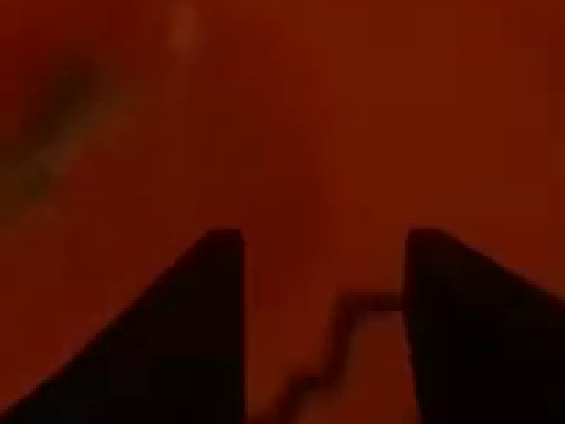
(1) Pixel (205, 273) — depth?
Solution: 8.8 cm
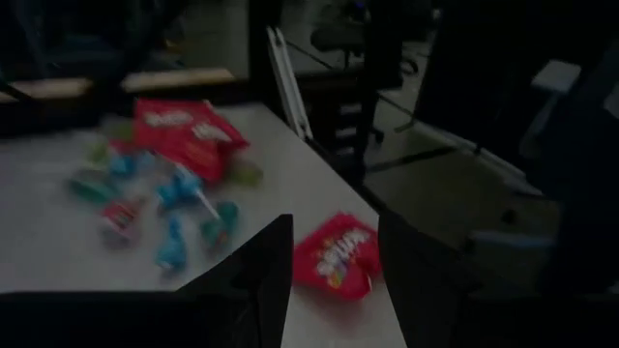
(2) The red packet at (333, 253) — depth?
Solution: 22.1 cm
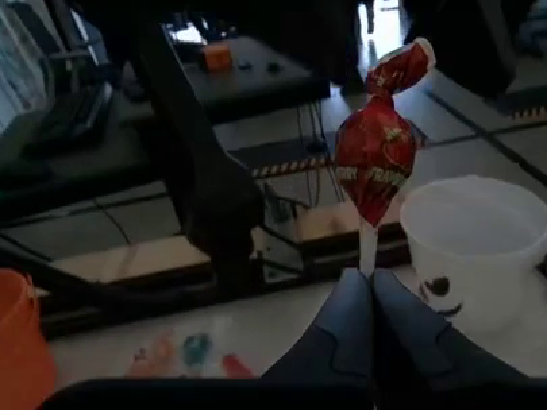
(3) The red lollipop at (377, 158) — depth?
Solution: 10.4 cm
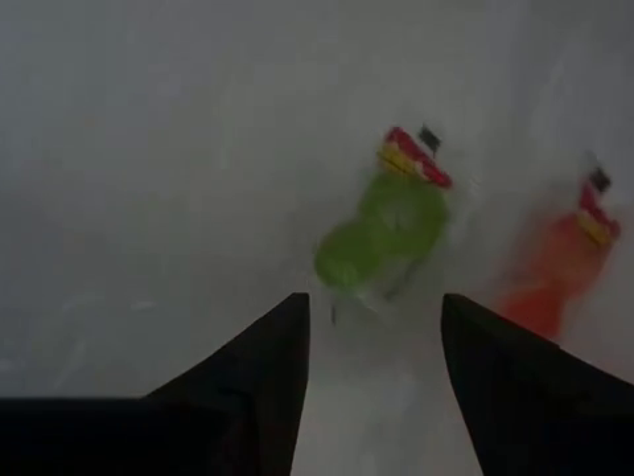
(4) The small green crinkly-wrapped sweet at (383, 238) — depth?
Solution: 12.8 cm
